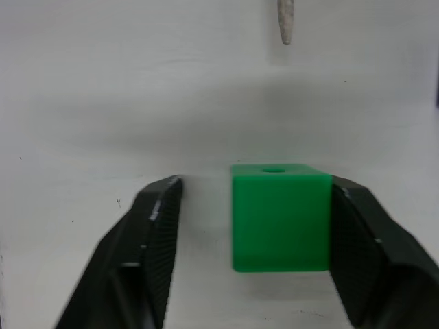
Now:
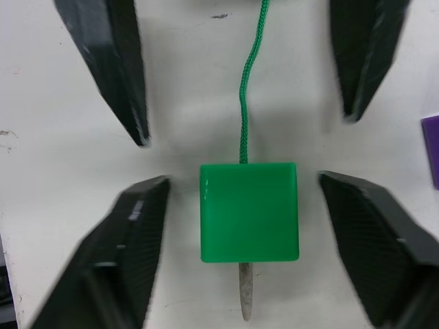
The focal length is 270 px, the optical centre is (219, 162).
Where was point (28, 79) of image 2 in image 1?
out of view
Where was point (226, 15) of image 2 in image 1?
out of view
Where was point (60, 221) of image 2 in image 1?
[33, 60]
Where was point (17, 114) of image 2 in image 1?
out of view
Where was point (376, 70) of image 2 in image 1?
moved
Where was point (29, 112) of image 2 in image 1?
out of view
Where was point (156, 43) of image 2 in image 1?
out of view
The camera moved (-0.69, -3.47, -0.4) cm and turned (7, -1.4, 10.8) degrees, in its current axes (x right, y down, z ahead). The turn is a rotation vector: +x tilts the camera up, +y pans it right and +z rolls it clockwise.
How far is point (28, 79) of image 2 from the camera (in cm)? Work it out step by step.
In image 1: out of view, so can't triangulate
Estimated depth ≈ 10.4 cm
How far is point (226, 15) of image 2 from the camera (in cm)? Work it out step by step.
In image 1: out of view, so can't triangulate
Estimated depth ≈ 10.3 cm
